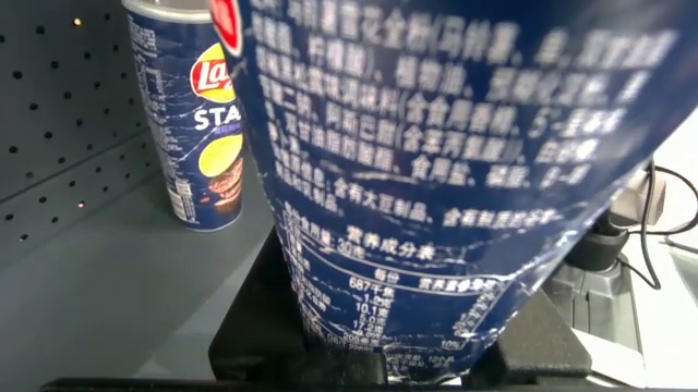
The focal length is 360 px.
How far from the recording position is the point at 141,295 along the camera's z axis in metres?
0.290

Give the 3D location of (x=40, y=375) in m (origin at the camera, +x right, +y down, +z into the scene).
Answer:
(-0.204, 0.116, 0.235)

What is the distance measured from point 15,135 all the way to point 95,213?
0.326ft

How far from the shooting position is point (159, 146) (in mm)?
280

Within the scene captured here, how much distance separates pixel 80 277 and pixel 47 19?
0.195 m

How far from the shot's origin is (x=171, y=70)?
0.762 feet

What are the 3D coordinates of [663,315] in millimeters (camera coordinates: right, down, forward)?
(441, 160, 494)

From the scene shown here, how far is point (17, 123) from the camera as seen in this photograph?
0.847ft

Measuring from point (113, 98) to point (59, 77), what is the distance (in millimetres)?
47

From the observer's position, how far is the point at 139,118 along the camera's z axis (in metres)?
0.345

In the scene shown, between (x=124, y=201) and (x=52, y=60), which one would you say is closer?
(x=52, y=60)

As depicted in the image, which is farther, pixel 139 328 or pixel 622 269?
pixel 622 269

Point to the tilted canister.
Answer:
[437,163]

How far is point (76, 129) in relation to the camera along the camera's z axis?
0.978 ft

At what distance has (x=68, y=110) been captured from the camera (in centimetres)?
28.6

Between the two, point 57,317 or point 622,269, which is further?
point 622,269

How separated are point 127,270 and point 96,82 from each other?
16.1cm

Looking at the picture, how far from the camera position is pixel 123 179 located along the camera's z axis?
0.360 m
